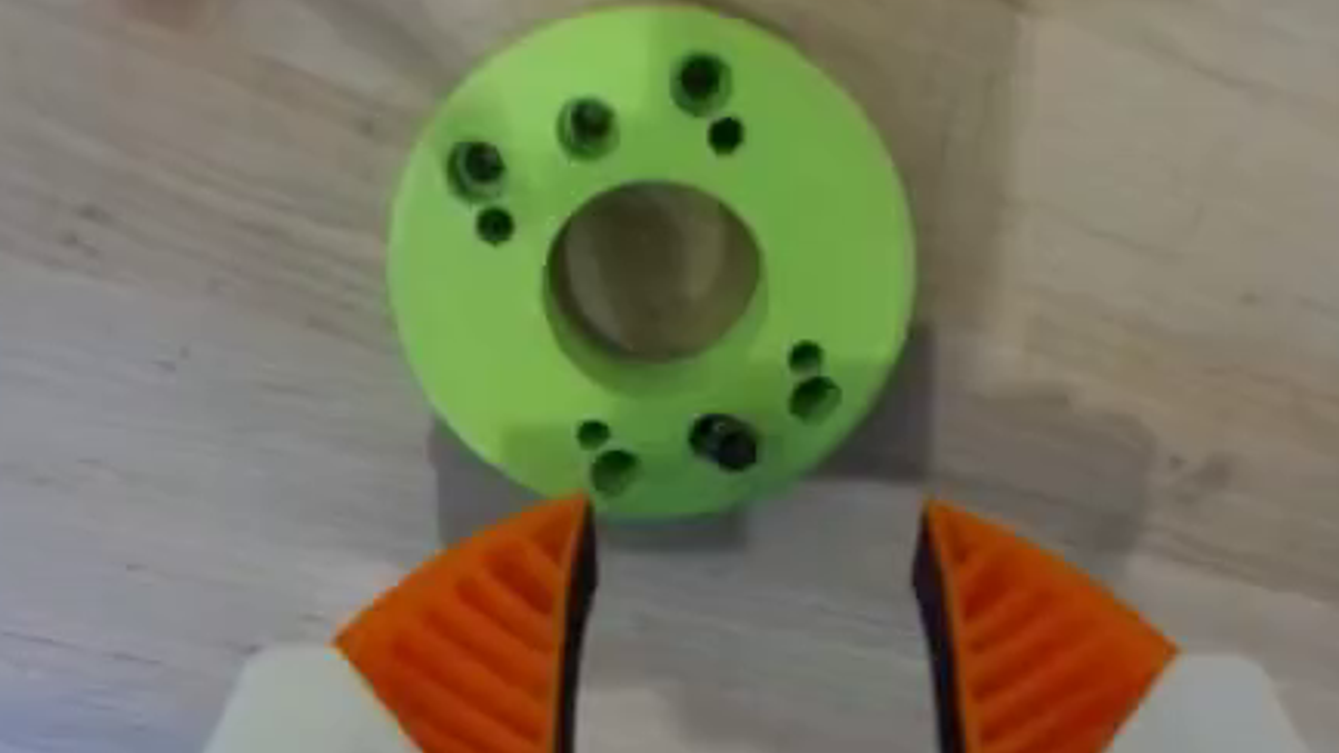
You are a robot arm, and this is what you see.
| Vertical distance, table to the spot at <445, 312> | 20 millimetres |
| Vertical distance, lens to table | 211 millimetres |
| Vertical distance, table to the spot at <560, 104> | 20 millimetres |
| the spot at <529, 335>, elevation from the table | 21 millimetres |
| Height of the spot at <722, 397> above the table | 20 millimetres |
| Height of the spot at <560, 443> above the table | 21 millimetres |
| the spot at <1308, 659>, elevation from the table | 0 millimetres |
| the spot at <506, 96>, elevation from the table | 20 millimetres |
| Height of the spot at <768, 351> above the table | 20 millimetres |
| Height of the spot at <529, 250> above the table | 21 millimetres |
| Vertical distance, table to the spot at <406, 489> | 0 millimetres |
